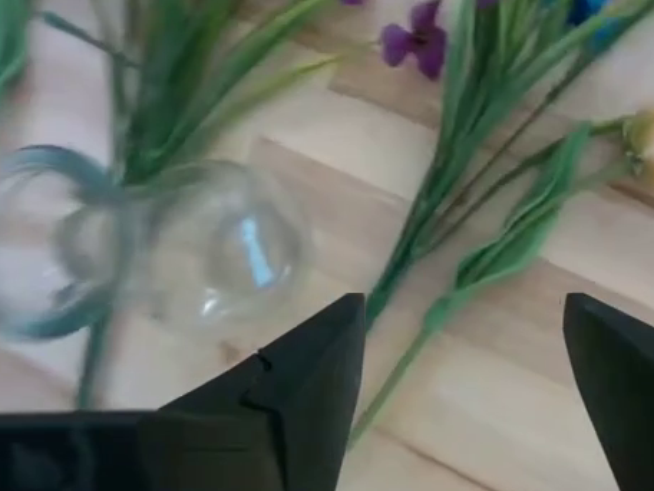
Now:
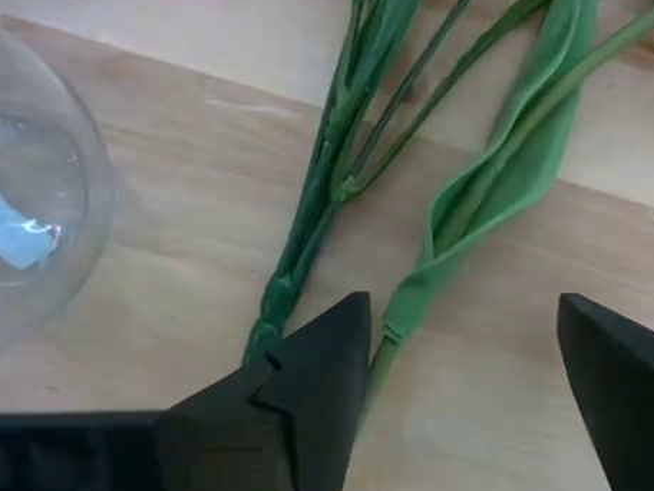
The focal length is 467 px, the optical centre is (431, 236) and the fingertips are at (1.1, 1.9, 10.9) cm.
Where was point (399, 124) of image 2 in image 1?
[453, 216]
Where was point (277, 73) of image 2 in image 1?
[389, 179]
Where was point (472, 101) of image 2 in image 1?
[499, 209]
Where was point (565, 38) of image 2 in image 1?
[557, 179]
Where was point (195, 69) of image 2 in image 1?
[347, 173]
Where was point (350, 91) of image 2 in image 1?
[428, 198]
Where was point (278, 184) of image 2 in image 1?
[382, 242]
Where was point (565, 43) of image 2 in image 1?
[556, 183]
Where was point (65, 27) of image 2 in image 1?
[287, 146]
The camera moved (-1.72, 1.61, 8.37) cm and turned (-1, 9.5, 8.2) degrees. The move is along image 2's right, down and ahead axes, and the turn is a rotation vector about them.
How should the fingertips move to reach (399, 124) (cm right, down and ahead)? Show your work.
Same point in image 1: (453, 216)
Lens distortion: small
Corrected for the turn = (453, 216) rotated by (1, -9.5, -8.2) degrees = (372, 210)
Parallax in y = 210 - 124 = 86 px
Pixels from centre = 210 - 236 = -26 px
Depth = (focal length · move down - pixels from centre · move ahead) / parallax = (467 · 1.61 - (-26) · 8.37) / 86 = (751.87 - (-217.62)) / 86 = 969.49 / 86 = 11.3 cm
Right of the camera = (x - centre x) · depth / focal length = (399 - 431) · 11.3 / 467 = -0.8 cm
Down from the camera = (y - centre y) · depth / focal length = (124 - 236) · 11.3 / 467 = -2.7 cm
Offset = (right, down, depth) - fingertips = (-0.8, -2.7, 11.3) - (1.1, 1.9, 10.9) = (-1.9, -4.6, 0.4) cm
Between the fingers? no
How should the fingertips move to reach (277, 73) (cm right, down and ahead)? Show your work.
Same point in image 1: (389, 179)
Lens distortion: small
Corrected for the turn = (389, 179) rotated by (1, -9.5, -8.2) degrees = (300, 181)
Parallax in y = 181 - 73 = 108 px
Pixels from centre = 181 - 236 = -55 px
Depth = (focal length · move down - pixels from centre · move ahead) / parallax = (467 · 1.61 - (-55) · 8.37) / 108 = (751.87 - (-460.35)) / 108 = 1212.22 / 108 = 11.2 cm
Right of the camera = (x - centre x) · depth / focal length = (277 - 431) · 11.2 / 467 = -3.7 cm
Down from the camera = (y - centre y) · depth / focal length = (73 - 236) · 11.2 / 467 = -3.9 cm
Offset = (right, down, depth) - fingertips = (-3.7, -3.9, 11.2) - (1.1, 1.9, 10.9) = (-4.8, -5.8, 0.3) cm
Between the fingers? no
